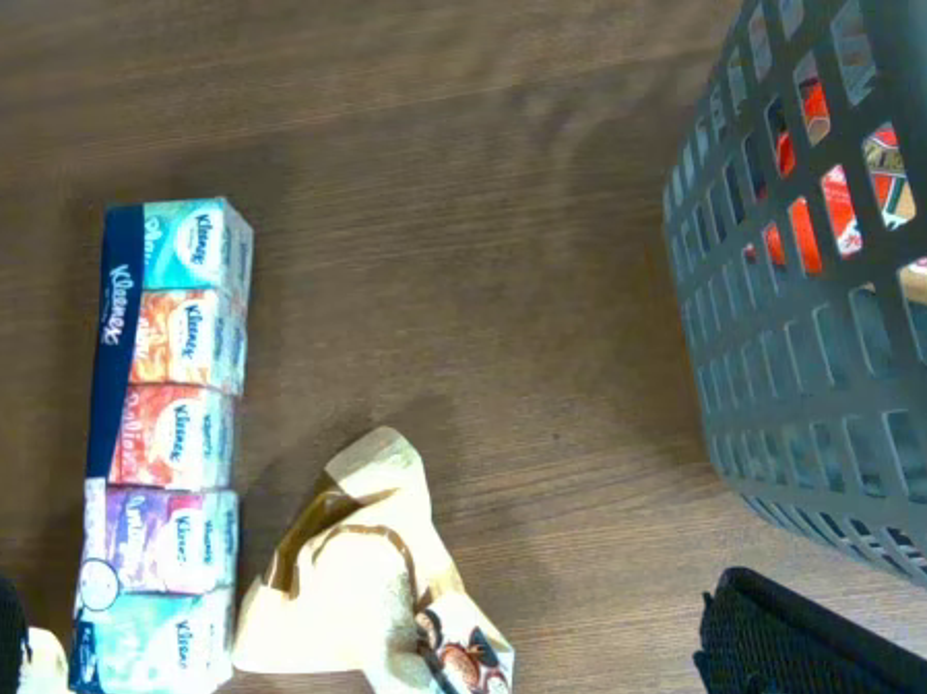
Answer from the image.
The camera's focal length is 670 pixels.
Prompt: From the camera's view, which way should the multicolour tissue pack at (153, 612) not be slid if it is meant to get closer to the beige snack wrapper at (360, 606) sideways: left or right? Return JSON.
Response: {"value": "left"}

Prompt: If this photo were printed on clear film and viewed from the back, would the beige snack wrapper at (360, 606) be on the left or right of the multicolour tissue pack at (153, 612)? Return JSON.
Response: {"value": "left"}

